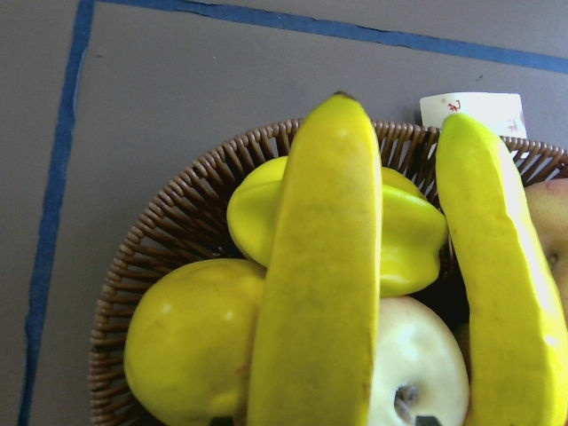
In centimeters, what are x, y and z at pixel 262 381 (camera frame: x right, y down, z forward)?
(-0.7, 5.3, 12.8)

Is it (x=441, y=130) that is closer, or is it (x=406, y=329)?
(x=406, y=329)

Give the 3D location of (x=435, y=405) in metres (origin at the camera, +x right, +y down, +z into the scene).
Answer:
(0.059, 0.076, 0.160)

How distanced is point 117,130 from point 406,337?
185 millimetres

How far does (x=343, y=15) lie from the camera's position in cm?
25.5

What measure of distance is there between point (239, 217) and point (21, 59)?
0.534ft

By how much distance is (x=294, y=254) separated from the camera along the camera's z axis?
13.1 centimetres

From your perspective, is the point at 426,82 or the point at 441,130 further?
the point at 426,82

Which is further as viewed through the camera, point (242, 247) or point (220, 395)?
point (242, 247)

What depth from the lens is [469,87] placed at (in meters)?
0.261

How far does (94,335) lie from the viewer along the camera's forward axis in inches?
7.14

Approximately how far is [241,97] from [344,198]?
0.134 m

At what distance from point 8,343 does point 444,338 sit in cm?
21.7

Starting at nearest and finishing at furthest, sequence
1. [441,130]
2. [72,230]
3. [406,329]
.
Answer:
1. [406,329]
2. [441,130]
3. [72,230]

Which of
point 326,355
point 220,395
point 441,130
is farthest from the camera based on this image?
point 441,130

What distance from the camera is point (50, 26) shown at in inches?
9.14

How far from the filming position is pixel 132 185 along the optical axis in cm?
23.0

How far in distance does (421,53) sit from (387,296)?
6.51 inches

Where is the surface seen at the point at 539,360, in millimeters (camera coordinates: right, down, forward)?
(94, 55, 151)

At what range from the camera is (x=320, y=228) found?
0.431 feet

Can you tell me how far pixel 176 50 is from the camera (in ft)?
0.787

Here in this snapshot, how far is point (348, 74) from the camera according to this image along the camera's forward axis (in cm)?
25.2

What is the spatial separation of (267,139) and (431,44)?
0.138 m
